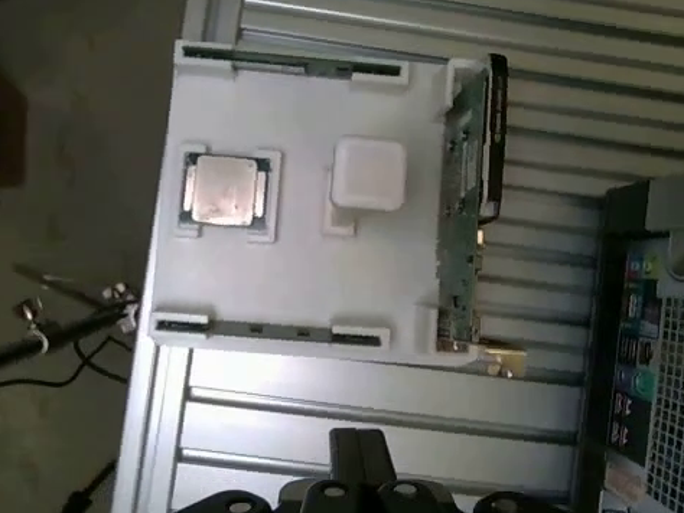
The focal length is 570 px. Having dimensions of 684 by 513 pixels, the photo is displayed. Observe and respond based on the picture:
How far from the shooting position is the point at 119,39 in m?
1.177

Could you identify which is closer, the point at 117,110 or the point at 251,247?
the point at 251,247

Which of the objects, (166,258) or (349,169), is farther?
(166,258)

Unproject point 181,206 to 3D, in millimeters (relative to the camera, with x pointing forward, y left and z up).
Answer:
(345, 99, 31)

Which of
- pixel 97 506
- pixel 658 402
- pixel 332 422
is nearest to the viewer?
pixel 658 402

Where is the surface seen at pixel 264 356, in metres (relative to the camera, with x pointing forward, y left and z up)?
(0.369, 0.050, -0.065)

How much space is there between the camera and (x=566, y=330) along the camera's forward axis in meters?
0.384

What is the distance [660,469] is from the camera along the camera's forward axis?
1.048 feet

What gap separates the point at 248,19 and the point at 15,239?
1.022 meters

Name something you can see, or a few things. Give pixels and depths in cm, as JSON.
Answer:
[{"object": "ram", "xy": [287, 59], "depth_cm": 33.9}, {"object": "white tray", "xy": [287, 268], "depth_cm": 35.9}]

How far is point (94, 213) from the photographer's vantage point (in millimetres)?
1168

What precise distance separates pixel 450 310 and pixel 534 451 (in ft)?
0.433

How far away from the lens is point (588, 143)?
1.268ft

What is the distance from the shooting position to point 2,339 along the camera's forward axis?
1158 millimetres

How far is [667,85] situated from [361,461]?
37.6cm

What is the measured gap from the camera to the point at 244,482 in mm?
366

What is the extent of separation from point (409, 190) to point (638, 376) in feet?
0.573

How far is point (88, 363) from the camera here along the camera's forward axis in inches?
45.39
